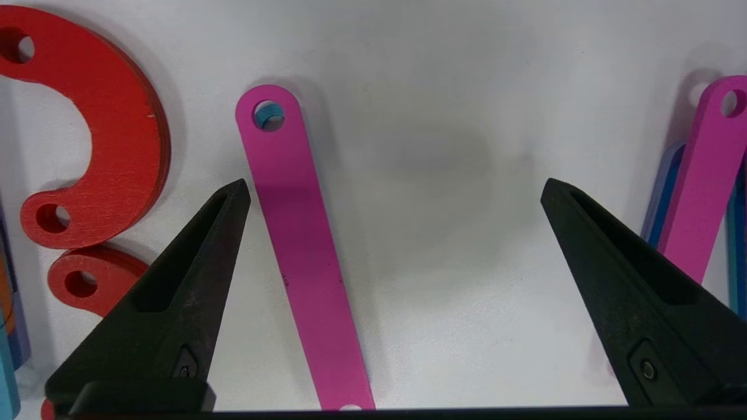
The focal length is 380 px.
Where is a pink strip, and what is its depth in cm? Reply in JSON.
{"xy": [300, 233], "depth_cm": 12.7}
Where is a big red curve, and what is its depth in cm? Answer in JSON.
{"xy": [125, 134], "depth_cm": 11.4}
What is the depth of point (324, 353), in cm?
13.8
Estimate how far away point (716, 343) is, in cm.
6.6
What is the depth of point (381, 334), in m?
0.15
